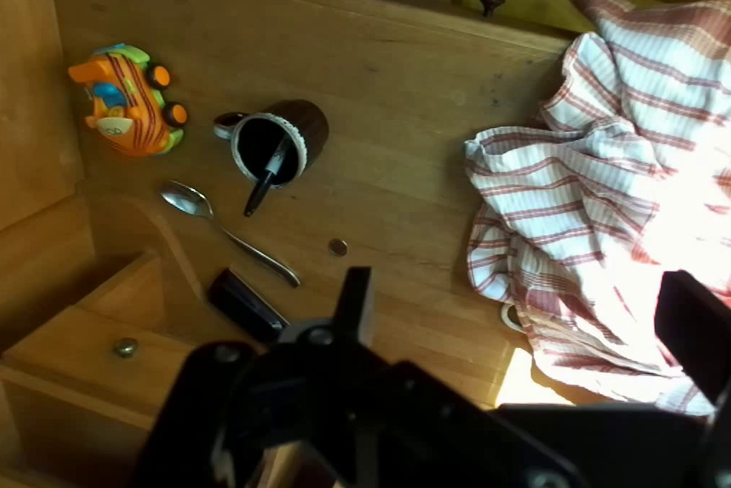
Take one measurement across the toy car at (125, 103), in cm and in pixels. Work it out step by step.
Real span ≈ 9.7 cm
Opposite edges: (85, 122), (168, 84)
Span in pixels = √((168 - 85)² + (122 - 84)²) = 91 px
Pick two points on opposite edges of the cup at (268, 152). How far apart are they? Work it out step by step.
Real span ≈ 10.0 cm
Opposite edges: (236, 164), (328, 130)
Span in pixels = √((328 - 236)² + (164 - 130)²) = 98 px
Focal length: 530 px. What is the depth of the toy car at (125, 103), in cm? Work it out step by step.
Distance = focal length · real span / span in pixels = 530 · 9.7 / 91 = 56.5 cm
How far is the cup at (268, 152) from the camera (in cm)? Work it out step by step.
Distance = focal length · real span / span in pixels = 530 · 10.0 / 98 = 54.1 cm
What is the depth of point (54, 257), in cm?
67.7
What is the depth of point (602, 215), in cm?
50.2
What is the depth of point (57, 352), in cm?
52.5
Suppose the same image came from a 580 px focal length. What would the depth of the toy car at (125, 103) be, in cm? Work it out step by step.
Distance = focal length · real span / span in pixels = 580 · 9.7 / 91 = 61.8 cm
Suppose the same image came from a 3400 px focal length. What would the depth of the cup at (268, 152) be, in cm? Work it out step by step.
Distance = focal length · real span / span in pixels = 3400 · 10.0 / 98 = 346.9 cm
